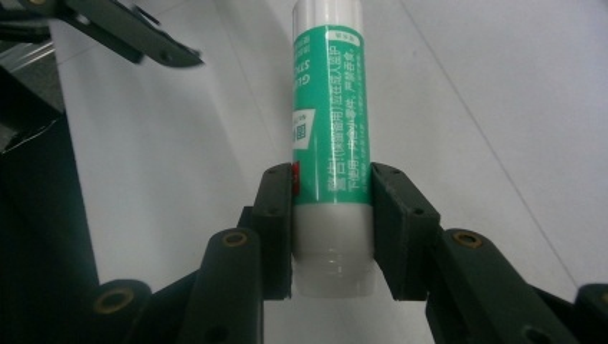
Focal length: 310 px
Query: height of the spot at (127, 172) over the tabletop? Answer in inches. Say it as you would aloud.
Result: Zero inches
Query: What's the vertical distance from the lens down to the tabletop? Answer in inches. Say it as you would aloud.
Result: Six inches
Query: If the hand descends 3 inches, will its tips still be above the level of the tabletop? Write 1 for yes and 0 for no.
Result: 0
